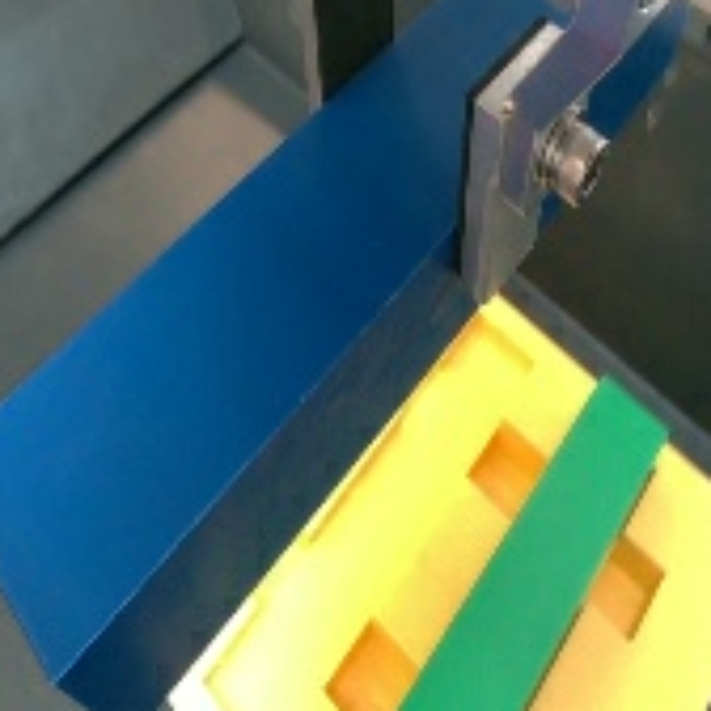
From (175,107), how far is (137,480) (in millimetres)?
445

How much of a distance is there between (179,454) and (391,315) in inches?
1.80

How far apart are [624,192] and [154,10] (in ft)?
1.201

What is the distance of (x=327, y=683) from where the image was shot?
30.6 centimetres

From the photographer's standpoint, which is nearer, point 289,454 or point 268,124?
point 289,454

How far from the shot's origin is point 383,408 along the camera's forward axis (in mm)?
153

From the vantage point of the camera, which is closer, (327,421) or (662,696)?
(327,421)

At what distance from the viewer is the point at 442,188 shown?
14.2cm

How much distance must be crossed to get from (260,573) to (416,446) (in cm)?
21.4

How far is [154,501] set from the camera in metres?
0.117

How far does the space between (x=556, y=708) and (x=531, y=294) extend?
21.3 centimetres

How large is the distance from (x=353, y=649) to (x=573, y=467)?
121mm

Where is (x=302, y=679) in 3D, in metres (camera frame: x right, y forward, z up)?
(-0.024, 0.303, -0.110)

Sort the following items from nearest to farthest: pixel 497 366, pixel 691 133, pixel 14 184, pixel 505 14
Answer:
pixel 505 14
pixel 691 133
pixel 497 366
pixel 14 184

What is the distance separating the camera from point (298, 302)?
0.133 metres

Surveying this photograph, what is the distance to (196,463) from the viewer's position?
0.120 metres

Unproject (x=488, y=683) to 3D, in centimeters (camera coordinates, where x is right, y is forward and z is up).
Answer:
(5.4, 26.5, -9.8)

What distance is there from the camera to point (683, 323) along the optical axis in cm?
36.8

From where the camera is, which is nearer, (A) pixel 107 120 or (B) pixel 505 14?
(B) pixel 505 14

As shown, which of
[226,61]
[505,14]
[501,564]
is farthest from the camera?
[226,61]

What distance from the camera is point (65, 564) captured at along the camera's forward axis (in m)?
0.113

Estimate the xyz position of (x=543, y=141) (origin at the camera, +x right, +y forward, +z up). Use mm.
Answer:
(34, 115, 29)

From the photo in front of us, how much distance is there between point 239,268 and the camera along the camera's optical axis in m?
0.139
